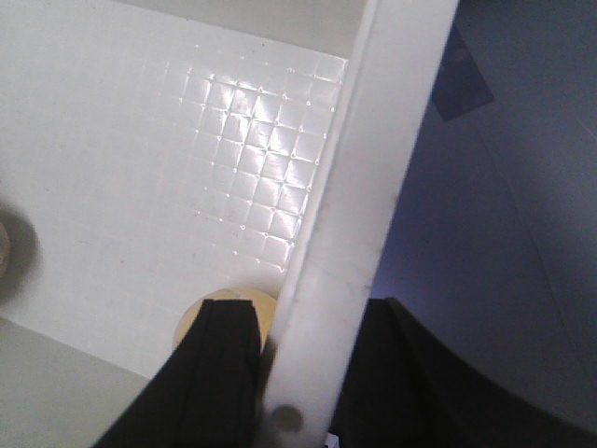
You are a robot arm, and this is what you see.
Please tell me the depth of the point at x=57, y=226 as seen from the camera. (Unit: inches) I'd estimate 14.3 in.
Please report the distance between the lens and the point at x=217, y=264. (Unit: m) About 0.330 m from the camera.
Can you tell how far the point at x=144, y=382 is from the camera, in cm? The depth is 34.0 cm.
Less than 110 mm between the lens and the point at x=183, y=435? Yep.
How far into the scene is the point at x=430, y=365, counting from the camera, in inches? It's roughly 3.3 in from the lens.
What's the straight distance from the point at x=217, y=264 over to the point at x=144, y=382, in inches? Estimated: 4.1 in.
